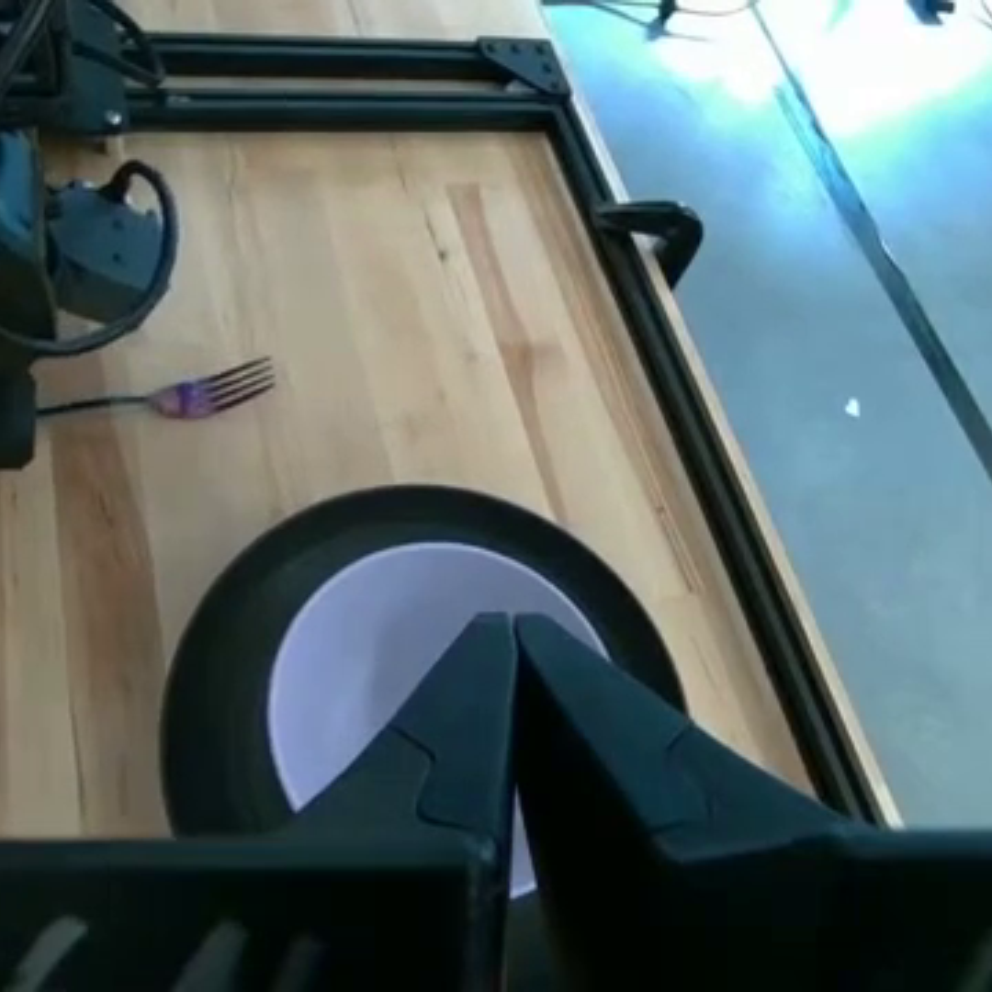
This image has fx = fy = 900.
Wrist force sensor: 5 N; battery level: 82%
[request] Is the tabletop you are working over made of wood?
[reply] Yes, the tabletop is made of wood.
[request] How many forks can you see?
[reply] I can see one fork.
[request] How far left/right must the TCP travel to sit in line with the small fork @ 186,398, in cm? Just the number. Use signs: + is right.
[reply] -15.2
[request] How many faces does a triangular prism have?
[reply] A triangular prism has five faces.
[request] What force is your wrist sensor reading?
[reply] 5 N.
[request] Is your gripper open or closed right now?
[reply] It is closed.
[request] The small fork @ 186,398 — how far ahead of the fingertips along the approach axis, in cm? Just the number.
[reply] 39.7
